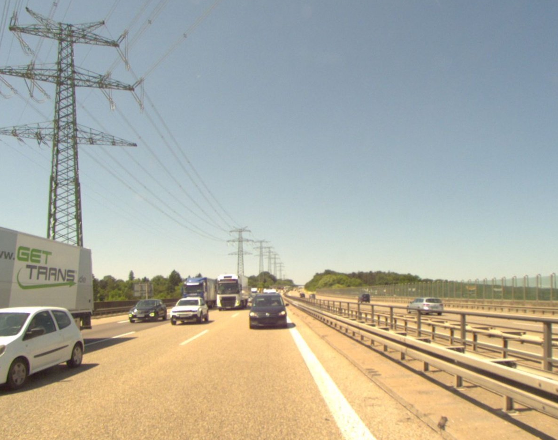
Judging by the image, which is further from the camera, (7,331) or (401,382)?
(7,331)

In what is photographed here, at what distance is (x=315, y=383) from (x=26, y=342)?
547 cm

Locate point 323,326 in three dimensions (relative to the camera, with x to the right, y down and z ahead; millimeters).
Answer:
(2055, 5085, 19855)

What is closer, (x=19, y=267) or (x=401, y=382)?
(x=401, y=382)

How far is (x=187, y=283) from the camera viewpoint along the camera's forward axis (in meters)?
49.1

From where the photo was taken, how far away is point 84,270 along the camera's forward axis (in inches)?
636

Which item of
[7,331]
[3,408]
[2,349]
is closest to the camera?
[3,408]

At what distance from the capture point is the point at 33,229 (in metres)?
12.2

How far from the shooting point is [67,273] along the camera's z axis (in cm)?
1479

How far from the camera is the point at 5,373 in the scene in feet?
22.3

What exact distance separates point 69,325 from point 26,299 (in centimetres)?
372

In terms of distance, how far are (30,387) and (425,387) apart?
7122 mm

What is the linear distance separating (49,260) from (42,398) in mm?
7863

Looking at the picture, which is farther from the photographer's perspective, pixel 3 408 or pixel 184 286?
pixel 184 286

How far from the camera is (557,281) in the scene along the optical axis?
37062 millimetres

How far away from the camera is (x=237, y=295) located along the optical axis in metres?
44.6

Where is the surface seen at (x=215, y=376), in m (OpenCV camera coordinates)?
(-1.35, 3.24, 8.47)

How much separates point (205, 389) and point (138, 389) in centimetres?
127

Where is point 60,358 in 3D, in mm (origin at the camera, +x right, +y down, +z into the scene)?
(-4704, 2922, 8640)

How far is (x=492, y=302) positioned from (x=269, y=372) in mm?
45143

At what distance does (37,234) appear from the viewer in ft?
43.1

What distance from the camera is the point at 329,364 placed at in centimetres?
966

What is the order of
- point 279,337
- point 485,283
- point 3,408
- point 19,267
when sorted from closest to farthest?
1. point 3,408
2. point 19,267
3. point 279,337
4. point 485,283
